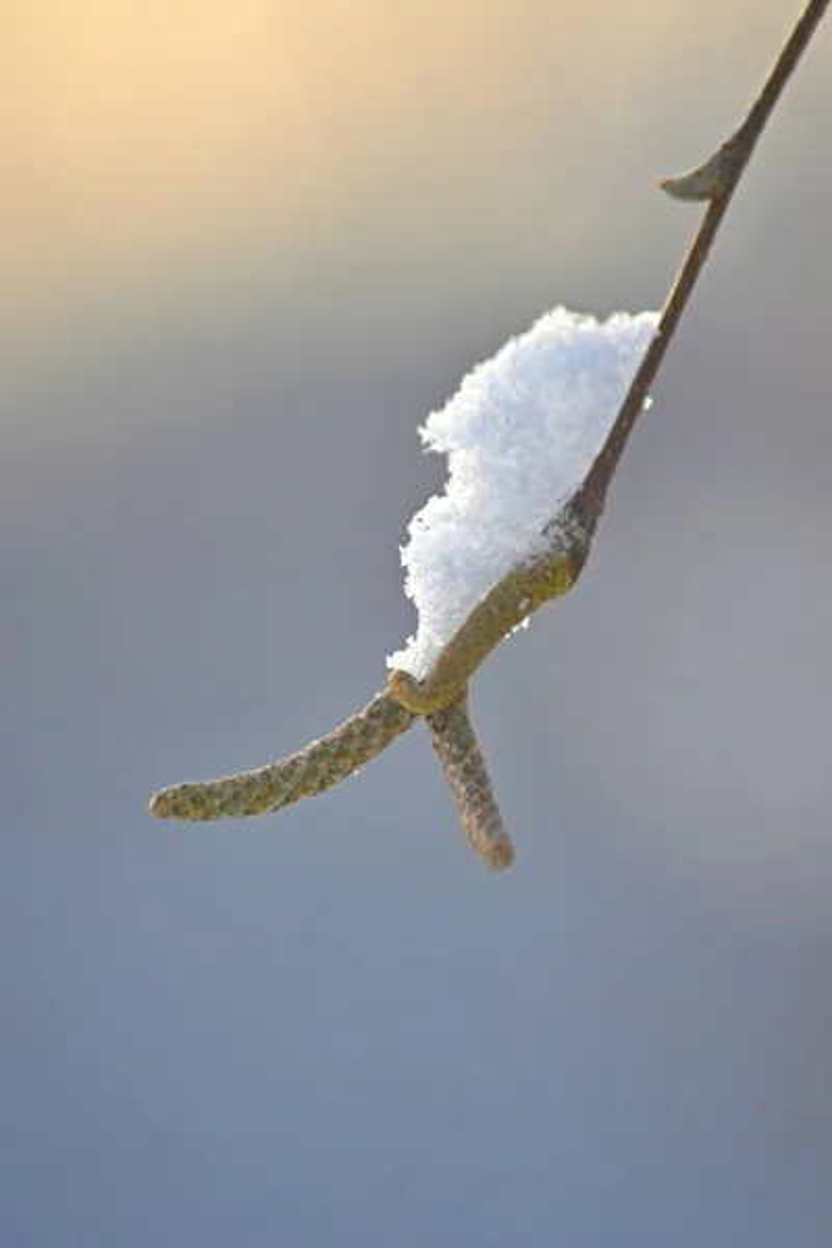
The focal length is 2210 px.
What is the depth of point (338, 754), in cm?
19.3
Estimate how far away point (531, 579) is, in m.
0.185
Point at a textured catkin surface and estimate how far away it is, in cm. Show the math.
Position in the image: (290, 770)
Opposite edges: (161, 818), (414, 718)
Apparent size = sqrt((414 - 161)**2 + (818 - 718)**2) = 272 px
Physical size ~ 2.4 cm
Depth = focal length * physical size / apparent size = 2210 * 2.4 / 272 = 19.5 cm
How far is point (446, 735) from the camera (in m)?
0.190
